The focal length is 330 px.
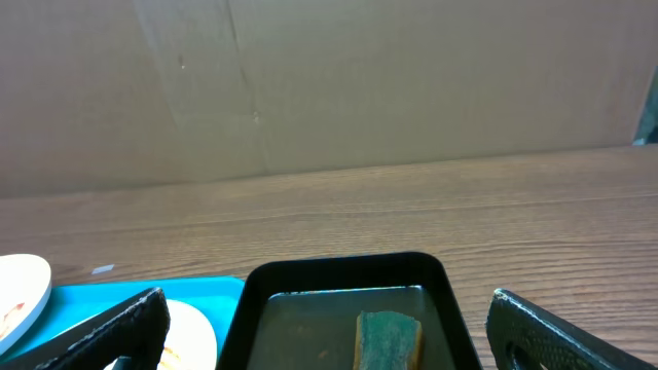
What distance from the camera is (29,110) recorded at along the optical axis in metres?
0.619

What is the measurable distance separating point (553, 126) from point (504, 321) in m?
0.618

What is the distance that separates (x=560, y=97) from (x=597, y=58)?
0.236 feet

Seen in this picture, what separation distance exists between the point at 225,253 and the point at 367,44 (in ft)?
1.257

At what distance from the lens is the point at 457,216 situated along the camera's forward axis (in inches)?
17.64

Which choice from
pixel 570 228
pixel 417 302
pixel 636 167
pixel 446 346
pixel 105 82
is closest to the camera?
pixel 446 346

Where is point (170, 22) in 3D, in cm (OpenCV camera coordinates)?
(-24.9, -25.9, 52.9)

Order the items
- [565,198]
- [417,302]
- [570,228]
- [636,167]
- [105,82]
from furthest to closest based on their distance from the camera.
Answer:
[105,82] → [636,167] → [565,198] → [570,228] → [417,302]

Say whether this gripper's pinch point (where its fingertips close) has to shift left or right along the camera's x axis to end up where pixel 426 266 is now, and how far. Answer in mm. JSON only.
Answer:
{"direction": "right", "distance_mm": 97}

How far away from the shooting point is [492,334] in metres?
0.092

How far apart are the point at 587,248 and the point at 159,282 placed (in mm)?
477

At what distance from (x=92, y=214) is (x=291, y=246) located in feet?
1.351

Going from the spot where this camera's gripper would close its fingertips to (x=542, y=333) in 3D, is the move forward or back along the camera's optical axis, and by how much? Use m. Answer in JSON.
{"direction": "back", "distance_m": 0.024}

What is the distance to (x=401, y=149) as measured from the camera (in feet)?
2.012

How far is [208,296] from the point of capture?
363 millimetres

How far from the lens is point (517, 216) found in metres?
0.430

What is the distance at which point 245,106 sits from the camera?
59.1 centimetres

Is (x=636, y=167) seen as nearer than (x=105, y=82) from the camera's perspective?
Yes

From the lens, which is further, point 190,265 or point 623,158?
point 623,158

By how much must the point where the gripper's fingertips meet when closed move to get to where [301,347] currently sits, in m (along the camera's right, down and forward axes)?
(-0.021, 0.109, 0.196)

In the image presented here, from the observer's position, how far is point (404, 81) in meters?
0.556

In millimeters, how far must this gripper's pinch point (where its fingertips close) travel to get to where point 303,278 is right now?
257

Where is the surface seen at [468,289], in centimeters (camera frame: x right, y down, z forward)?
(14.2, 10.5, 33.2)

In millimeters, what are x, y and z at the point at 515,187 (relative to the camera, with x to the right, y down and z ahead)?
(283, 6, 496)

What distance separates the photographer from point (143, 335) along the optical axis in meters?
0.083

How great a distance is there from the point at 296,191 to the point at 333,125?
0.136m

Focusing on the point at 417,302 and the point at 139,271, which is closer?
the point at 417,302
